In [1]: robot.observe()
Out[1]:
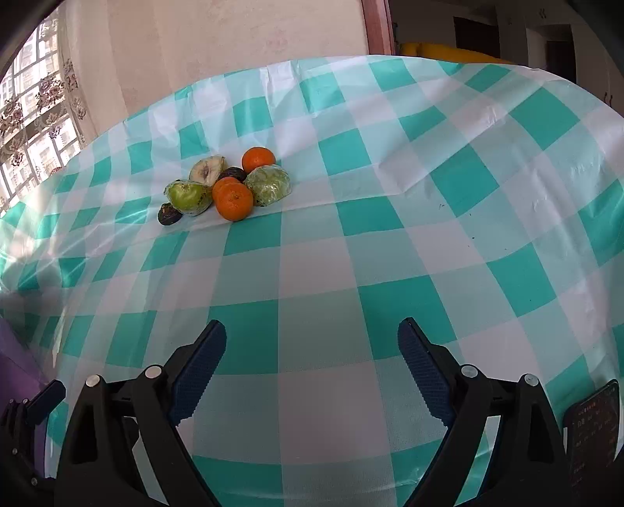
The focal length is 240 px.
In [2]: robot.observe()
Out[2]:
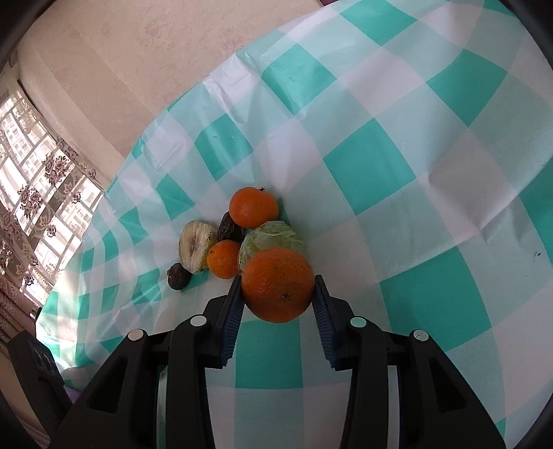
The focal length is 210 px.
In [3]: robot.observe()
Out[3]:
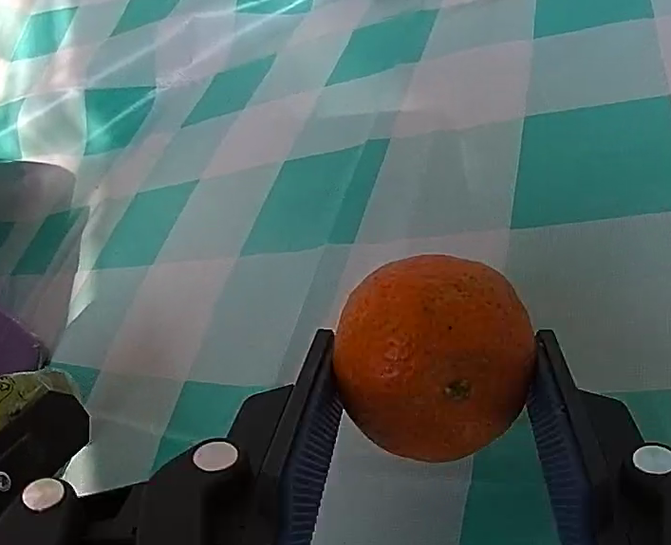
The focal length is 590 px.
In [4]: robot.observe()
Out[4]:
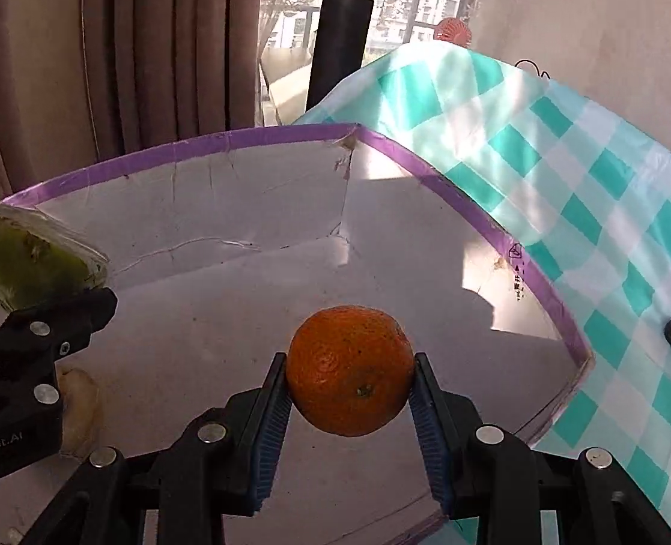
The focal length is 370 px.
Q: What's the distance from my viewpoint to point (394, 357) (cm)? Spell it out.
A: Eleven centimetres
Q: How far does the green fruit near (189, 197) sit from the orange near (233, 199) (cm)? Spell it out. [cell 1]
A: Seven centimetres
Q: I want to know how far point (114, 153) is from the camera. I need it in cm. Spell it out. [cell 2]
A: Sixty-two centimetres
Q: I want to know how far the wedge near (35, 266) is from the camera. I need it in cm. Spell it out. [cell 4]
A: Ten centimetres
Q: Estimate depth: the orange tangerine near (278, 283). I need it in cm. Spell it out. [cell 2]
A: Ten centimetres
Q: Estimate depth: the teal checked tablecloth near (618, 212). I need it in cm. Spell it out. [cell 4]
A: Thirty-seven centimetres
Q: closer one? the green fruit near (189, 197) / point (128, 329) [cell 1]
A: Point (128, 329)
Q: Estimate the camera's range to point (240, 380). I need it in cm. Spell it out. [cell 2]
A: Thirteen centimetres
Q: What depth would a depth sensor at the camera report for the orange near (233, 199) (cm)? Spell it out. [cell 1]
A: Twenty-three centimetres
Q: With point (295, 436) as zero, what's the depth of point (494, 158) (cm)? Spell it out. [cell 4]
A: Fourteen centimetres
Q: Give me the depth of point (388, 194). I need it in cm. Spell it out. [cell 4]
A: Twenty-eight centimetres
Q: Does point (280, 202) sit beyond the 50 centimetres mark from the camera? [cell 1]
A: No
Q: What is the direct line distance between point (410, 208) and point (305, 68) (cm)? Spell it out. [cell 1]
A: Twenty-six centimetres
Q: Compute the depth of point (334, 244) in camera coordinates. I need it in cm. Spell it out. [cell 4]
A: Thirty-five centimetres
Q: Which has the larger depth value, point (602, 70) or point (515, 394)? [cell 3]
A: Point (602, 70)
